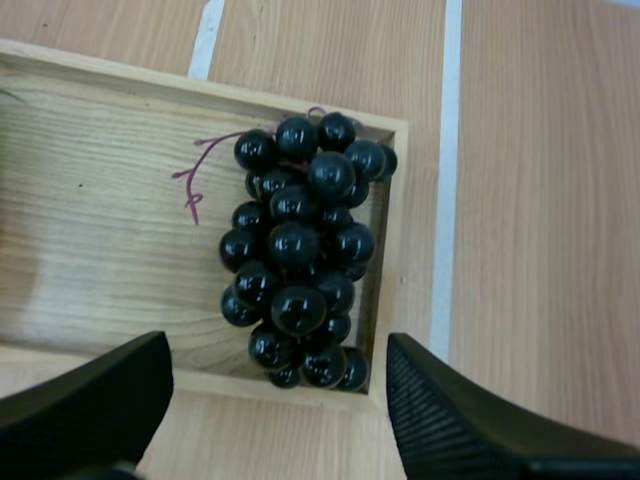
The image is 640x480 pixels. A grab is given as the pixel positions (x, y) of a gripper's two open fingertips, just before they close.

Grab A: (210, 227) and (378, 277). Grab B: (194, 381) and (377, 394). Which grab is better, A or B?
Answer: A

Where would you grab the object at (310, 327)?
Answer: [[208, 218], [387, 249]]

